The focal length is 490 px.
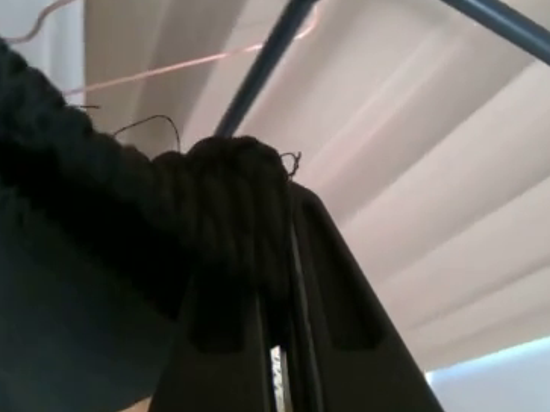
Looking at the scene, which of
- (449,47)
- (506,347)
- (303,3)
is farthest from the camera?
(506,347)

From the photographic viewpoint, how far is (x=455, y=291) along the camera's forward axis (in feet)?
3.851

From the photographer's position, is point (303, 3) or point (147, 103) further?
point (147, 103)

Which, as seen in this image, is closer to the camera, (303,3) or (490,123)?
(303,3)

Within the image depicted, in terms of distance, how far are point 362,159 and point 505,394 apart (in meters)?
0.805

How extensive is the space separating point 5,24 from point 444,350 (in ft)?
4.318

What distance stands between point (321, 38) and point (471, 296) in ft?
2.422

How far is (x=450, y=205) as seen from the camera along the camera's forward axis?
950mm

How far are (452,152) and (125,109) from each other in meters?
0.590

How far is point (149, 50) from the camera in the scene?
82.3 centimetres

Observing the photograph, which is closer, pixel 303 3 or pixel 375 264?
pixel 303 3

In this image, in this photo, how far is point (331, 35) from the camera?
0.722m

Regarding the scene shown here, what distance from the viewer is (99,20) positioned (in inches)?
29.19

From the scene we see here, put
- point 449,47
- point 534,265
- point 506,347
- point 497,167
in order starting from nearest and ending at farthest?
point 449,47 < point 497,167 < point 534,265 < point 506,347

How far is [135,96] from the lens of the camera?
907mm

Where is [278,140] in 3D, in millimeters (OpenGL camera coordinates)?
(2, 118, -896)

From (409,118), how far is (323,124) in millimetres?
136

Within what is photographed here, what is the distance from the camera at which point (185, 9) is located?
0.731m

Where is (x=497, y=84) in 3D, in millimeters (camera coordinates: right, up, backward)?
(308, 170, -729)

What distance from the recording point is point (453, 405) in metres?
1.427

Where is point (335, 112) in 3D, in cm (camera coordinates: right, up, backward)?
(9.5, 15.1, -82.2)

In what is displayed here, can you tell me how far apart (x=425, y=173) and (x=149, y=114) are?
0.506 m

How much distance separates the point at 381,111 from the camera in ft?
2.643
